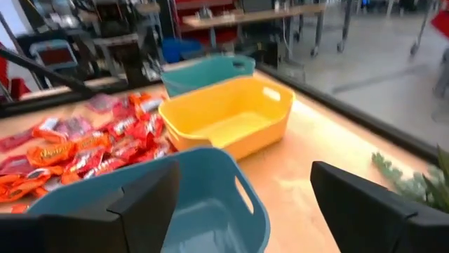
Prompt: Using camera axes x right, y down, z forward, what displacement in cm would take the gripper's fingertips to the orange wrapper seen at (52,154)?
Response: [-31.3, 2.9, 28.5]

